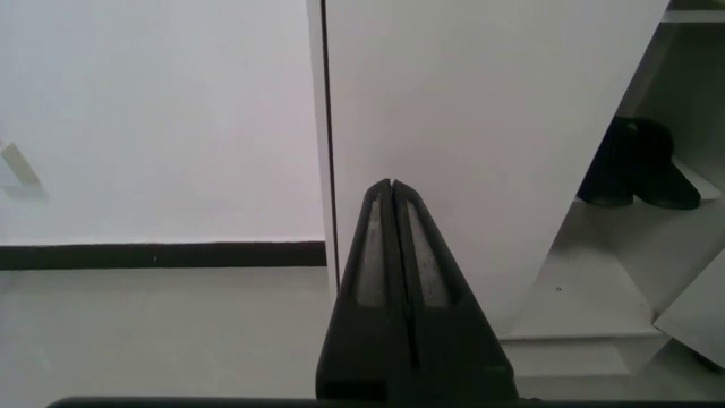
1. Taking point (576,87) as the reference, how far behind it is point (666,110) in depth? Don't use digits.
Twenty-five centimetres
